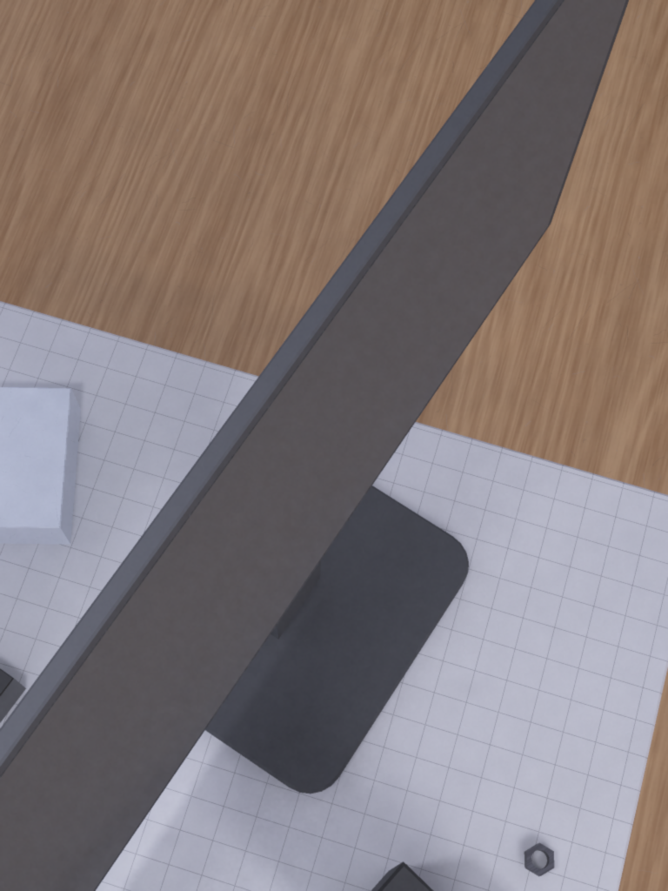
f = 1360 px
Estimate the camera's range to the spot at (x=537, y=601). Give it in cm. Roughly 101.2 cm.
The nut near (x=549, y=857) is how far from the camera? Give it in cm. About 94.2 cm.
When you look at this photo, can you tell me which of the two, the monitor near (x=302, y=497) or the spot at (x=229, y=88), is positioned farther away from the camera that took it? My answer is the spot at (x=229, y=88).
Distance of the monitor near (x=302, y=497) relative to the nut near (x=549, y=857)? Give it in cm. Best guess: 39.8 cm.
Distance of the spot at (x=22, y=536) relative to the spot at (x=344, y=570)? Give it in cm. Close to 23.9 cm.
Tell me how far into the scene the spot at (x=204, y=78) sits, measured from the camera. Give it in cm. 189.9 cm.
